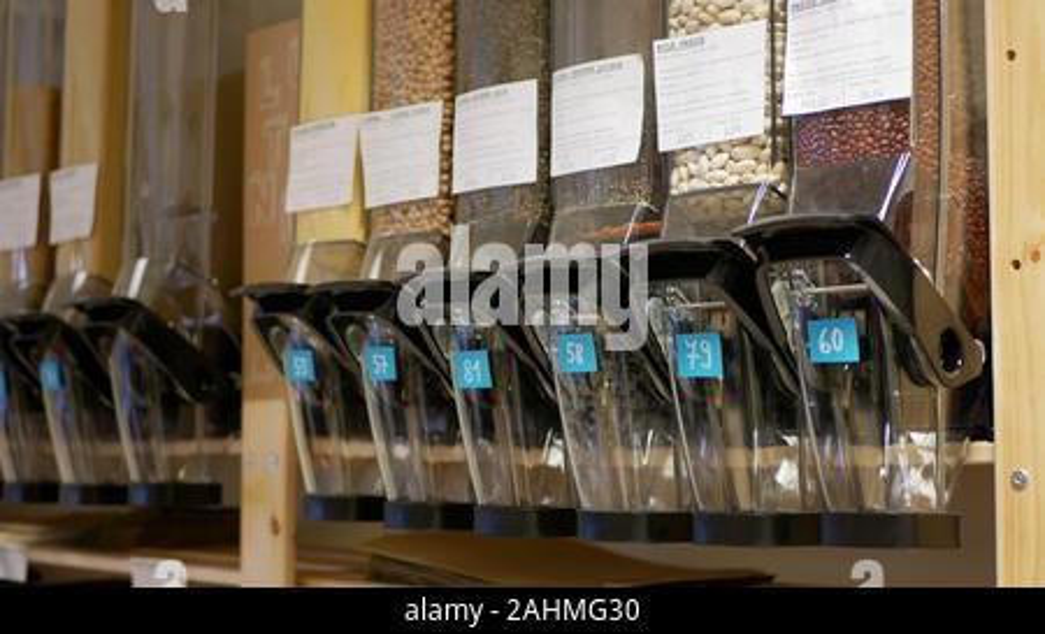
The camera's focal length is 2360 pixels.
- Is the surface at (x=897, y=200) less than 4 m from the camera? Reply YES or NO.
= YES
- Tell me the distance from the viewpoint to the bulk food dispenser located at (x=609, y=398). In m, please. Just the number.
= 2.12
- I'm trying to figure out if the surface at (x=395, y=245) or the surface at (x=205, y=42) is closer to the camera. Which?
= surface at (x=395, y=245)
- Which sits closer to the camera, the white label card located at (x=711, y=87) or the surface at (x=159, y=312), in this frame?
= white label card located at (x=711, y=87)
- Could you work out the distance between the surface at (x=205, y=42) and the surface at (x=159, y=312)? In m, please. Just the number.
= 0.33
